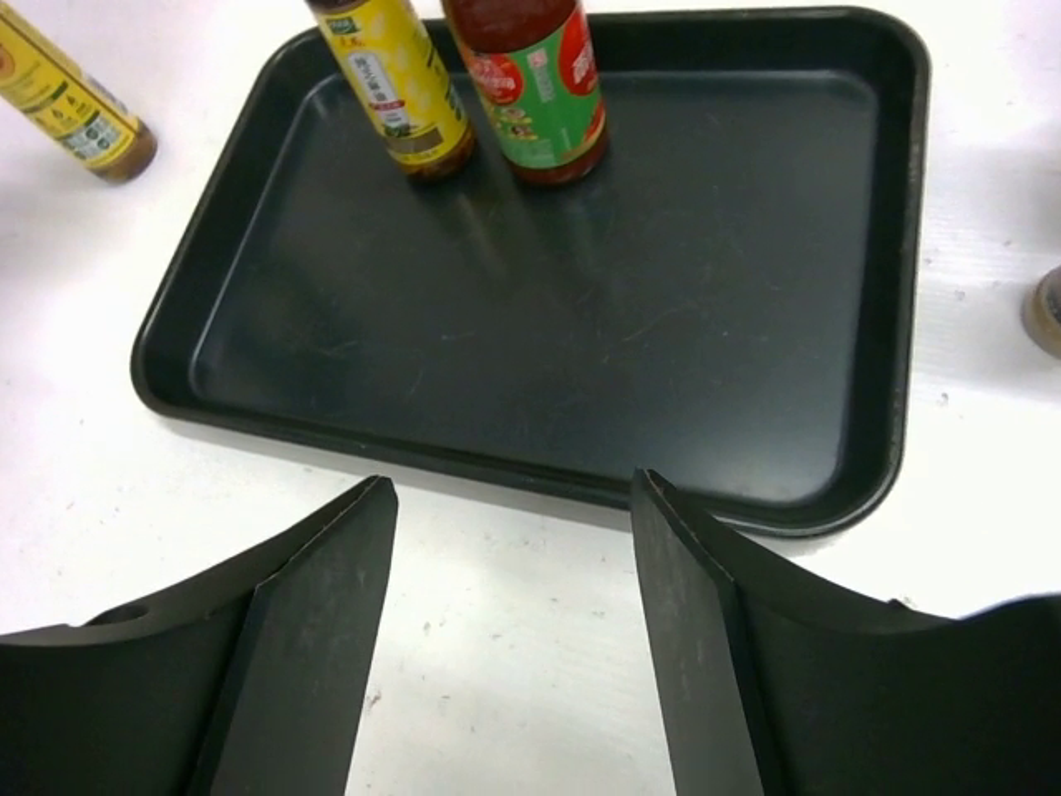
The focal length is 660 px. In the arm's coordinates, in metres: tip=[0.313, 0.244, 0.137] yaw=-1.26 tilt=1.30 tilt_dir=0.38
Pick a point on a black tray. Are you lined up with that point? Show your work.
Black tray: at (862, 332)
Spot straight below the gripper: (596, 571)
Gap right in the image ≈ 0.112 m
Gap up in the image ≈ 0.086 m
Image right, in the arm's axes = (cos(yaw), sin(yaw)) = (cos(-1.26), sin(-1.26)) = (0.306, -0.952)
Image up, in the arm's axes = (-sin(yaw), cos(yaw)) = (0.952, 0.306)
Move = gap right · image right + gap up · image up = 0.112 · (0.306, -0.952) + 0.086 · (0.952, 0.306) = (0.116, -0.080) m
Goal = tip + move = (0.313, 0.244) + (0.116, -0.080) = (0.429, 0.164) m
Length of the move = √(0.116² + (-0.080)²) = 0.141 m
Lined up (within 0.02 m)? 0.141 ≥ 0.02, so no
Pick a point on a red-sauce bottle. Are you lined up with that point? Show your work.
Red-sauce bottle: at (534, 92)
Spot straight below the gripper: (596, 571)
Gap right in the image ≈ -0.005 m
Gap up in the image ≈ 0.180 m
Image right, in the arm's axes = (cos(yaw), sin(yaw)) = (cos(-1.26), sin(-1.26)) = (0.306, -0.952)
Image up, in the arm's axes = (-sin(yaw), cos(yaw)) = (0.952, 0.306)
Move = gap right · image right + gap up · image up = -0.005 · (0.306, -0.952) + 0.180 · (0.952, 0.306) = (0.170, 0.060) m
Goal = tip + move = (0.313, 0.244) + (0.170, 0.060) = (0.483, 0.304) m
Length of the move = √(0.170² + 0.060²) = 0.180 m
Lined up (within 0.02 m)? 0.180 ≥ 0.02, so no
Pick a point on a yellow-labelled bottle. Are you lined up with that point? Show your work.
Yellow-labelled bottle: at (395, 92)
Spot straight below the gripper: (596, 571)
Gap right in the image ≈ -0.068 m
Gap up in the image ≈ 0.198 m
Image right, in the arm's axes = (cos(yaw), sin(yaw)) = (cos(-1.26), sin(-1.26)) = (0.306, -0.952)
Image up, in the arm's axes = (-sin(yaw), cos(yaw)) = (0.952, 0.306)
Move = gap right · image right + gap up · image up = -0.068 · (0.306, -0.952) + 0.198 · (0.952, 0.306) = (0.168, 0.125) m
Goal = tip + move = (0.313, 0.244) + (0.168, 0.125) = (0.481, 0.369) m
Length of the move = √(0.168² + 0.125²) = 0.209 m
Lined up (within 0.02 m)? 0.209 ≥ 0.02, so no
